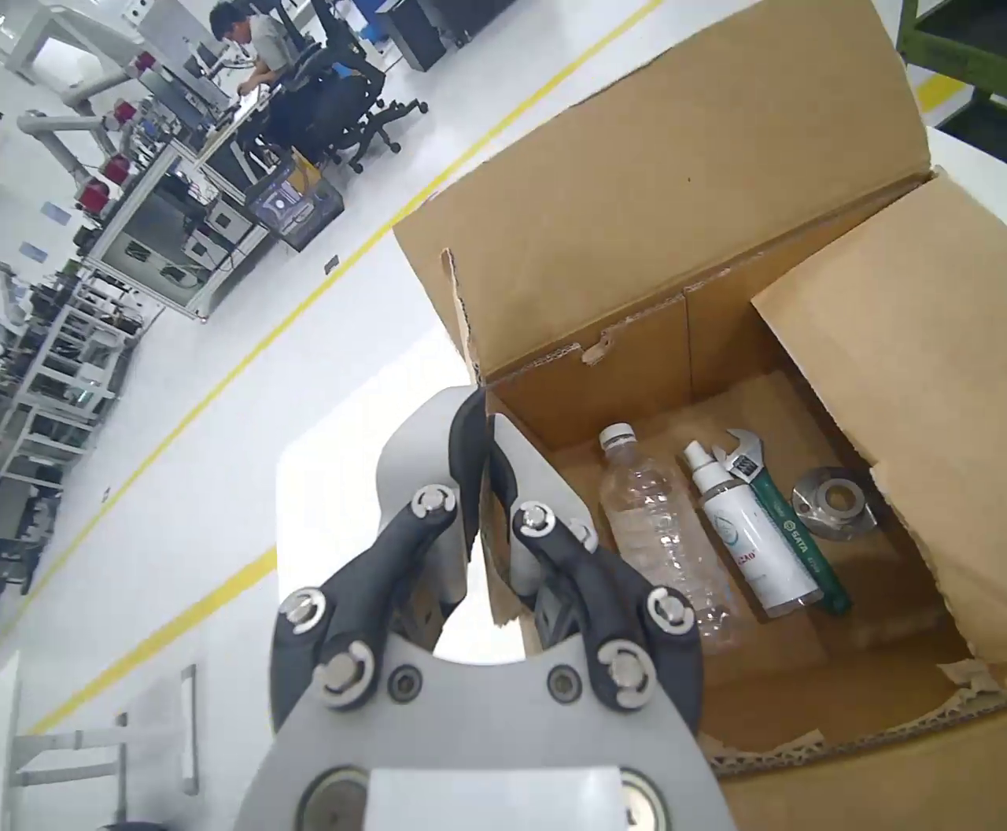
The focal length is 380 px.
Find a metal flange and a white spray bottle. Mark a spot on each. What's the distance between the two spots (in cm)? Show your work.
Metal flange: pixel (834, 500), depth ≈ 25.3 cm
White spray bottle: pixel (746, 542), depth ≈ 25.3 cm
Offset across the image ≈ 7.2 cm
Depth offset = 25.3 - 25.3 = 0.0 cm
Distance = √(offset across the image² + depth offset²) = √(7.2² + 0.0²) = 7.2 cm
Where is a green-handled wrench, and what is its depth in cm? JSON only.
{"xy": [788, 525], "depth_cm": 25.4}
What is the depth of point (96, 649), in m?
2.035
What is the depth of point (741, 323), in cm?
25.0
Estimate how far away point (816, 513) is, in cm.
25.3
